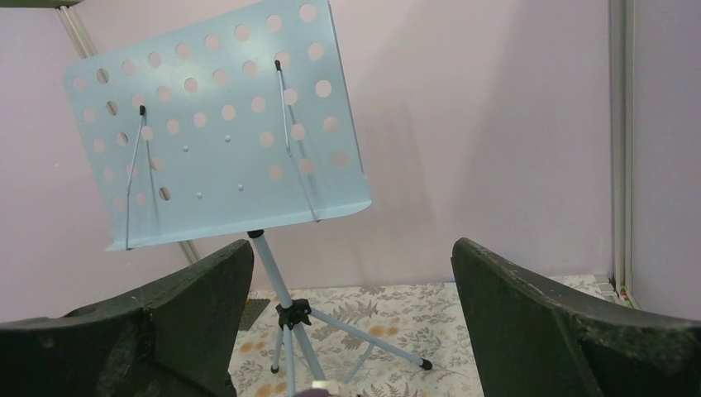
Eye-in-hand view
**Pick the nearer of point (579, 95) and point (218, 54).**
Point (218, 54)

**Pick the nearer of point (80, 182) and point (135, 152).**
Point (135, 152)

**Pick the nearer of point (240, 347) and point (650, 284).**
Point (650, 284)

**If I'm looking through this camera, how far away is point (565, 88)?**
702 mm

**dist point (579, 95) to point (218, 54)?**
668 mm

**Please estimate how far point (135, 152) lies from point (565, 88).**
765 mm

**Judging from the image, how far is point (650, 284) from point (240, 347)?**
954 mm

